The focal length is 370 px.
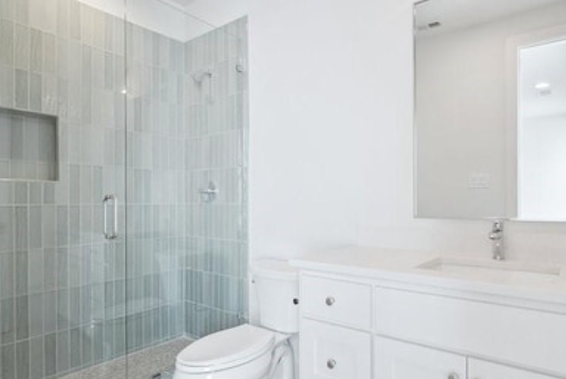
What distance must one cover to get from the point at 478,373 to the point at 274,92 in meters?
1.88

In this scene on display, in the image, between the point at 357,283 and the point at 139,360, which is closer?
the point at 357,283

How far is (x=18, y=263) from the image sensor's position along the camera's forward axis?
2.29 metres

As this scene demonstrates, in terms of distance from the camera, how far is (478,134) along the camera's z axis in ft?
4.77

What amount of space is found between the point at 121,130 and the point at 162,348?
1.49m

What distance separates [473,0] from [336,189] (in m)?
1.07

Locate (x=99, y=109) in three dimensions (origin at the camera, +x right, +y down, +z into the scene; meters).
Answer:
(-1.11, -0.49, 2.59)

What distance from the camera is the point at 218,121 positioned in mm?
2716

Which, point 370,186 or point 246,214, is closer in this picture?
point 370,186

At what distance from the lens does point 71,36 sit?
2.55m

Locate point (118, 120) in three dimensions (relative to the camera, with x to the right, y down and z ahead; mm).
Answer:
(-1023, -439, 2654)

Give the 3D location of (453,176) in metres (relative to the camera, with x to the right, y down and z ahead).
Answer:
(0.76, -0.06, 1.51)

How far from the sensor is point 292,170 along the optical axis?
86.5 inches

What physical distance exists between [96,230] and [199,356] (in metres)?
1.21

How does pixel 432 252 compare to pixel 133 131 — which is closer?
pixel 432 252

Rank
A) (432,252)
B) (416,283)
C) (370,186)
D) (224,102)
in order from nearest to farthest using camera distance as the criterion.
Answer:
1. (416,283)
2. (432,252)
3. (370,186)
4. (224,102)

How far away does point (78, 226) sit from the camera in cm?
248

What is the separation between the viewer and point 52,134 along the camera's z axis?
249cm

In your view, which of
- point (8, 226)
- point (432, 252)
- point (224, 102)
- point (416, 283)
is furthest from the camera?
point (224, 102)

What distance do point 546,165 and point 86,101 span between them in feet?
8.45

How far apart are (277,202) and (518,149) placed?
4.50ft

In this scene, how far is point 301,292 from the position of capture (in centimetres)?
141

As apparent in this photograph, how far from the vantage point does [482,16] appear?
1442 millimetres
